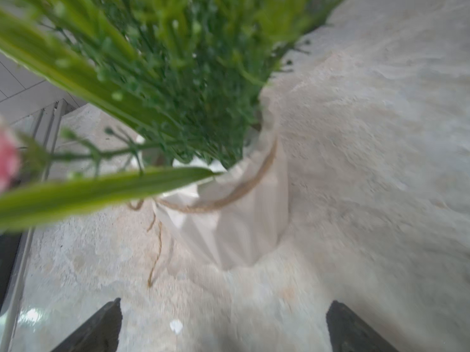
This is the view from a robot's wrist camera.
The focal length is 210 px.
Operator: Along the approach axis only, how far from the fingertips to the white pot at pixel (x=229, y=236), in metres? Answer in JSON.
Robot: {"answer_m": 0.032}
Operator: Does the hand have to go higher or lower in its camera image to point at the white pot at pixel (x=229, y=236)? Answer in JSON.
Robot: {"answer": "up"}
